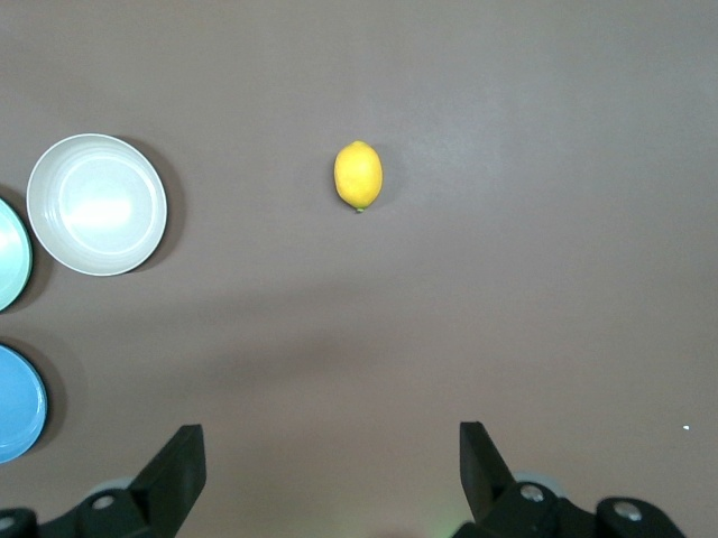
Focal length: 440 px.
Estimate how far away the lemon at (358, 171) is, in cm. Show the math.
True size ≈ 9.2 cm
Edges: (358, 140), (358, 211)
Size in the image = 211 − 140 = 71 px
Distance from the camera = focal length × true size ÷ size in the image = 440 × 9.2 ÷ 71 = 57.0 cm
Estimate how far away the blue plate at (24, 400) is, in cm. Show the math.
True size ≈ 14.7 cm
Edges: (23, 358), (23, 453)
Size in the image = 453 − 358 = 95 px
Distance from the camera = focal length × true size ÷ size in the image = 440 × 14.7 ÷ 95 = 68.1 cm
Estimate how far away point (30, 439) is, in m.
0.654
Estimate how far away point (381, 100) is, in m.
0.601
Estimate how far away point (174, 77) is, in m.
0.603
